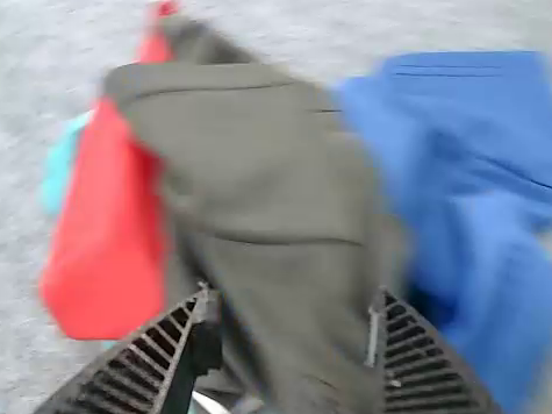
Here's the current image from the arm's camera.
3D dist the spot at (436, 280) to the spot at (11, 173) - 0.244 meters.
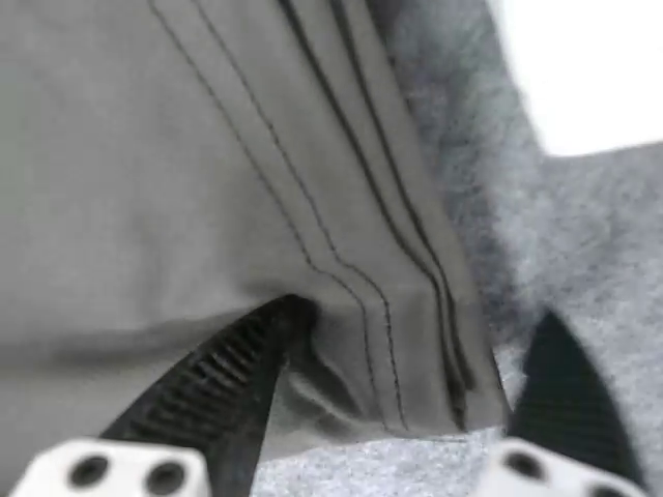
3D dist the spot at (195, 312) to the spot at (400, 141) - 0.068 meters.
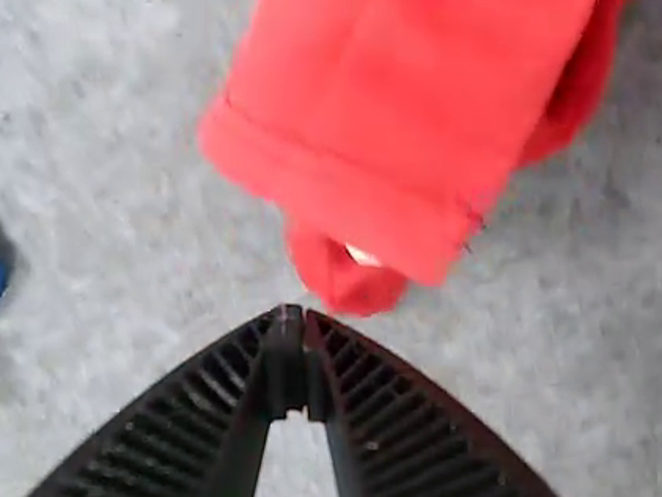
3D dist the spot at (623, 324) to the spot at (2, 393) - 0.202 meters.
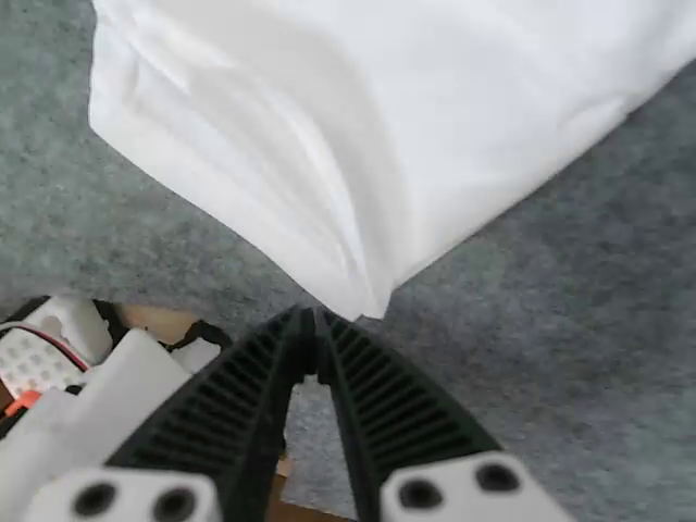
3D dist the spot at (216, 46) to the white shirt at (369, 129) - 0.048 meters.
